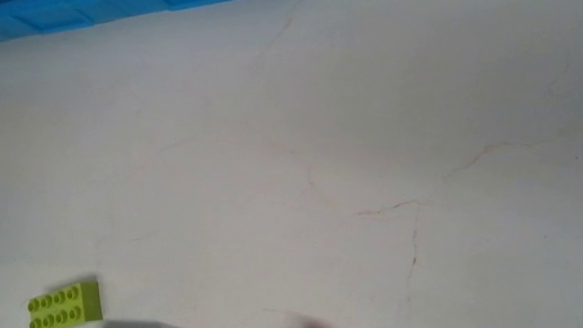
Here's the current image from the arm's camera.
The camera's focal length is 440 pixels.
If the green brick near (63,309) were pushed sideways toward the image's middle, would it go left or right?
right
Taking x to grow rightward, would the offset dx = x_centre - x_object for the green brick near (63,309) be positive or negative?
positive
